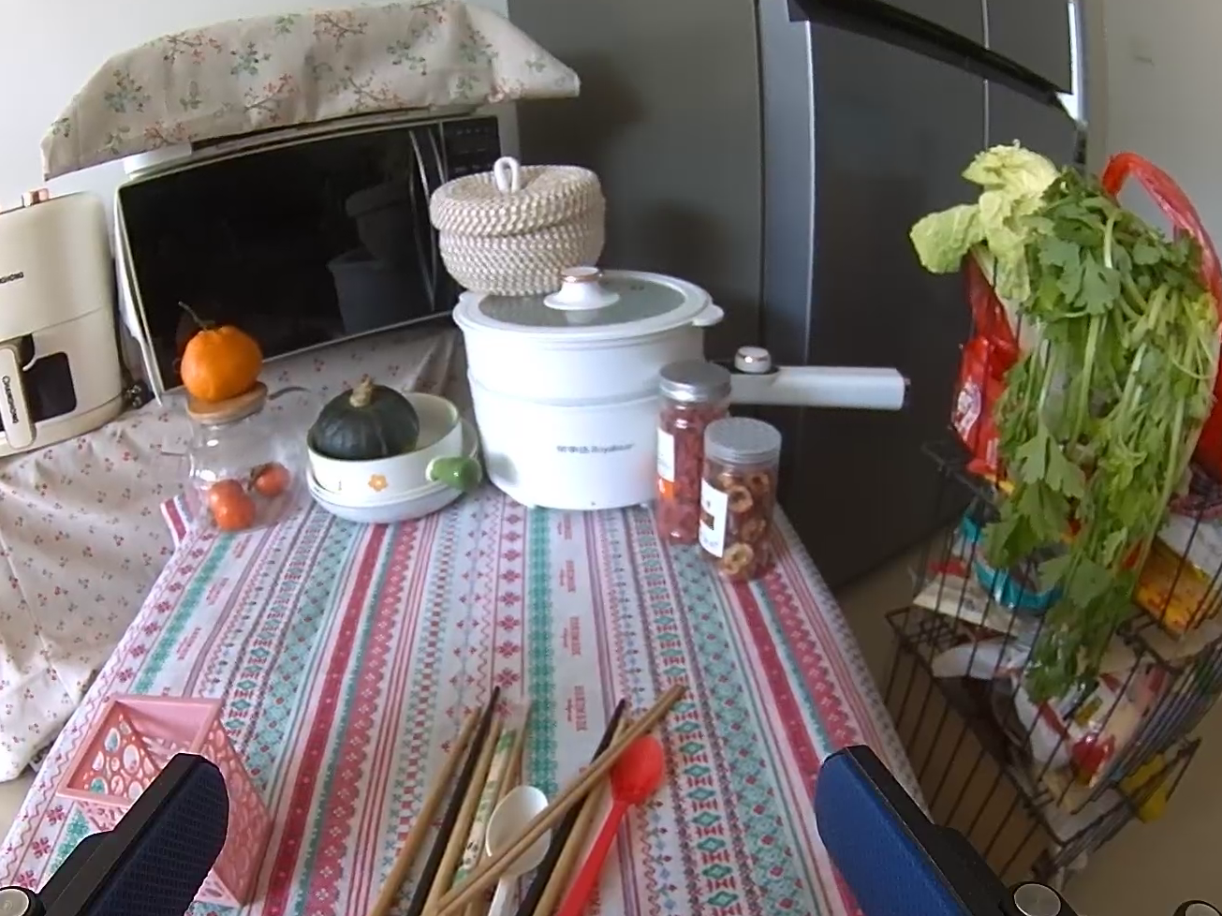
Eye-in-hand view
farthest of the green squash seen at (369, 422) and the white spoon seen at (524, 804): the green squash
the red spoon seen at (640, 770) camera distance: 39.7 cm
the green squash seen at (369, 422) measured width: 9.8 cm
